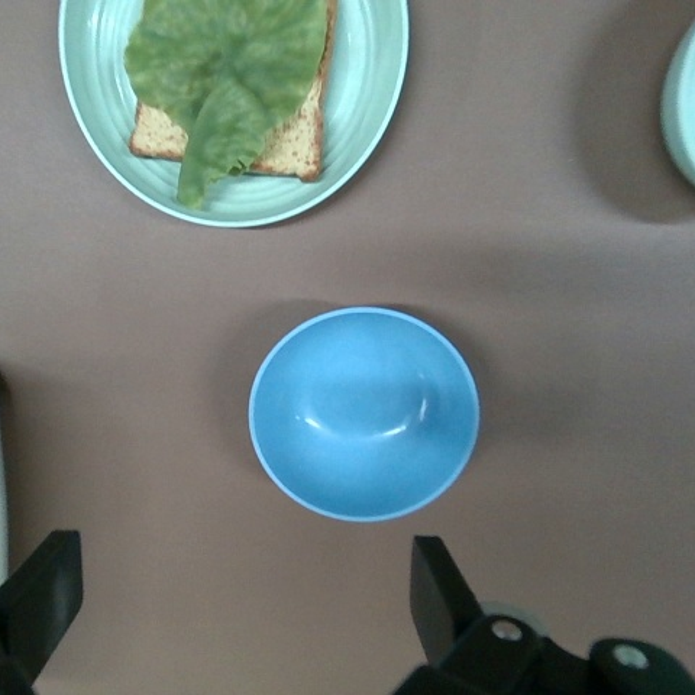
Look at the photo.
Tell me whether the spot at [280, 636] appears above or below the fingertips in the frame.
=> below
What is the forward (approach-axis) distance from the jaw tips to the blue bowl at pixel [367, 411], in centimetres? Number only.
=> 21.6
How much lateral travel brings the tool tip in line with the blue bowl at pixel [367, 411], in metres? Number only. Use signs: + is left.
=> -0.067
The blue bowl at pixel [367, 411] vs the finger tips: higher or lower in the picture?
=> higher
